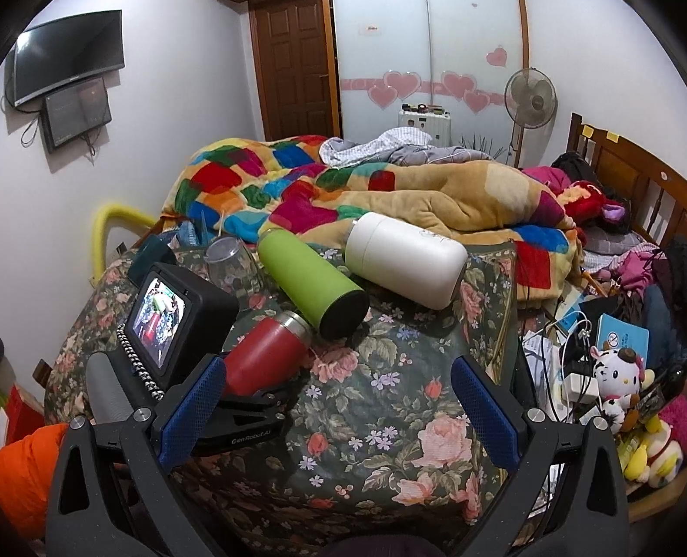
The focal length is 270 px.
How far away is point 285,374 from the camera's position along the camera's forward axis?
0.780 ft

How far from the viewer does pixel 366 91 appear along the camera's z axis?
5.714 feet

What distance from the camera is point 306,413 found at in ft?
0.785

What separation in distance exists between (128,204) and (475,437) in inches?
70.09

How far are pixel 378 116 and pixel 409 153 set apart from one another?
1.407 metres

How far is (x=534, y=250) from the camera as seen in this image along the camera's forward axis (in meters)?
0.498

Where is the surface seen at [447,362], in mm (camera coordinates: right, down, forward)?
(113, 91, 267)

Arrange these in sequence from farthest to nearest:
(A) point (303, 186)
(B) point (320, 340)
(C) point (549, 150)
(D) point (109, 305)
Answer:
(C) point (549, 150), (A) point (303, 186), (D) point (109, 305), (B) point (320, 340)

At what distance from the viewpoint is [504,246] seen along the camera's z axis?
48.8cm

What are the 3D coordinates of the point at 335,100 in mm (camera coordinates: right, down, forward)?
(-53, -1403, 1788)

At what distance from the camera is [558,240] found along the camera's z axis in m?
0.511

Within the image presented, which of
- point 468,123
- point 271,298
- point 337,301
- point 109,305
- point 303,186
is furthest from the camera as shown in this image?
point 468,123

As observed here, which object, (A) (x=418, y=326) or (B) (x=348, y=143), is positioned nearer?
(A) (x=418, y=326)

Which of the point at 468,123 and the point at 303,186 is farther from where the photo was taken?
the point at 468,123

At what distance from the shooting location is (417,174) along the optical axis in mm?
707

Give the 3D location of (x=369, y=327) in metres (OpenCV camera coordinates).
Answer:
(0.030, 0.058, 0.311)

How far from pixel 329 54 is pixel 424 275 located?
2.131 meters

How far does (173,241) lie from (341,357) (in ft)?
2.326

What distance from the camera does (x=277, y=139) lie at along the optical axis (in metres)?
2.683

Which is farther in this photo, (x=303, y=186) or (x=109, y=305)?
(x=303, y=186)

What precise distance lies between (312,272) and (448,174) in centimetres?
54.1

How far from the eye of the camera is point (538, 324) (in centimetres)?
47.7

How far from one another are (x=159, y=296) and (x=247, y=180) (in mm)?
797
